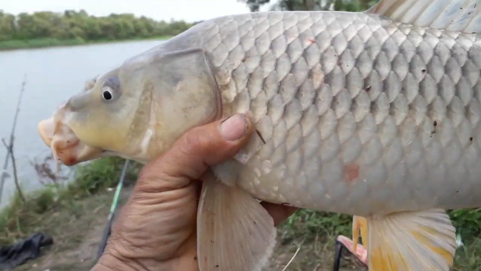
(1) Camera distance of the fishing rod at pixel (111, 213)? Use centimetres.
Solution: Depth: 282.1 cm.
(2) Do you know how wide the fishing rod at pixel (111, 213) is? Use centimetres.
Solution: It measures about 2.4 cm.
